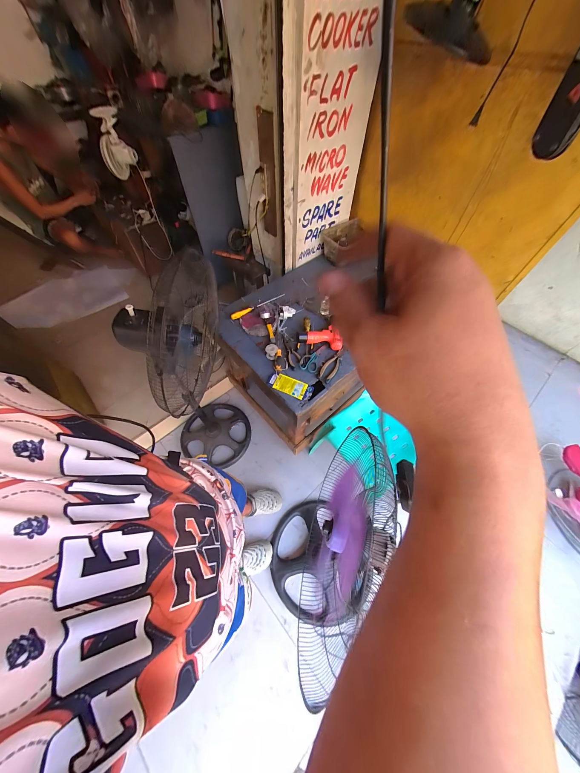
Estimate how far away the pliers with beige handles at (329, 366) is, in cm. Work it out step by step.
Endpoints: (343, 351), (318, 378)
Real span ≈ 15.0 cm
Span in pixels = sqrt((343 - 318)^2 + (378 - 351)^2) = 37 px
Focal length ≈ 240 px
Distance from the camera = focal length * real span / span in pixels = 240 * 15.0 / 37 = 97.3 cm
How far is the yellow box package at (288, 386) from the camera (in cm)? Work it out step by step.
Endpoints: (269, 377), (311, 396)
Real span ≈ 17.9 cm
Span in pixels = sqrt((311 - 269)^2 + (396 - 377)^2) = 46 px
Distance from the camera = focal length * real span / span in pixels = 240 * 17.9 / 46 = 93.4 cm
